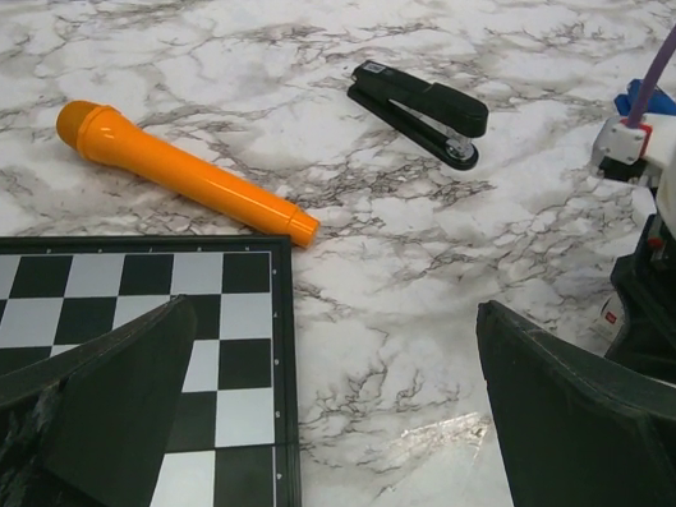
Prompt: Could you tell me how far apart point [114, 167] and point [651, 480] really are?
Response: 460 millimetres

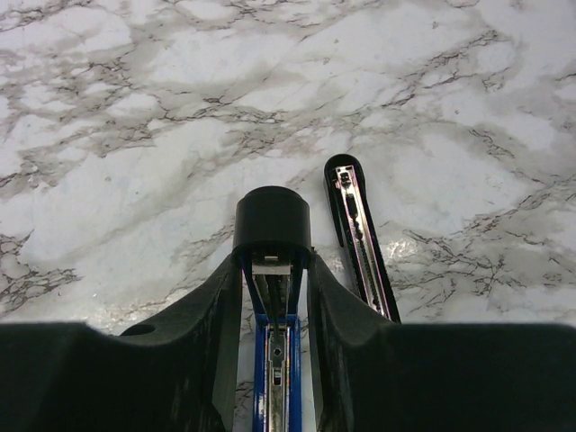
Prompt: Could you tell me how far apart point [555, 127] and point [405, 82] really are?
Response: 129 millimetres

